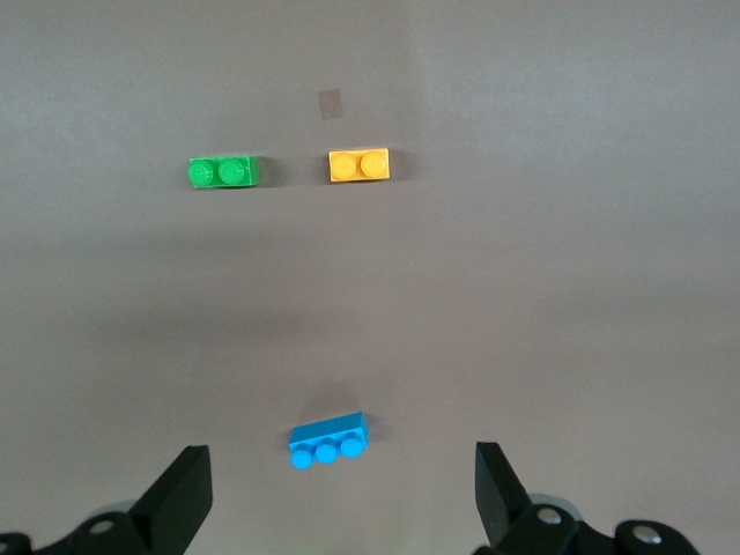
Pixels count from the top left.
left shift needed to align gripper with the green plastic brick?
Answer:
Yes
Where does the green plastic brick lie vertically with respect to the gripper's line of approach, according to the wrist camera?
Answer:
Up: 0.151 m
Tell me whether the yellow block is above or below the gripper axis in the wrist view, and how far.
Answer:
Up: 0.156 m
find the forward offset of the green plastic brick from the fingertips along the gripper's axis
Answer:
0.312 m
